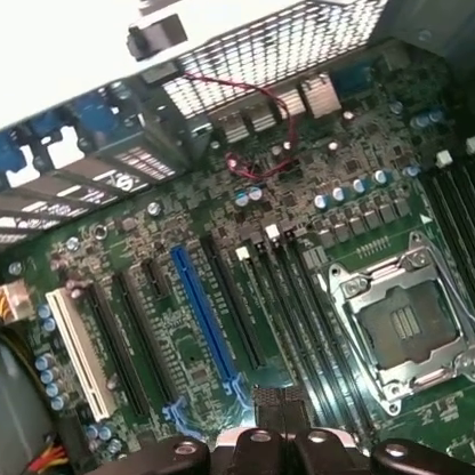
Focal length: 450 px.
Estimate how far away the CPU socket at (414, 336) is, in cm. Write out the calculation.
True size ≈ 8.3 cm
Endpoints: (384, 262), (435, 384)
Size in the image = sqrt((435 - 384)^2 + (384 - 262)^2) = 132 px
Depth = focal length * true size / size in the image = 450 * 8.3 / 132 = 28.3 cm
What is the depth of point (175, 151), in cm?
25.0
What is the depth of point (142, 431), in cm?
29.1
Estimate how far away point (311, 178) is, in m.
0.29
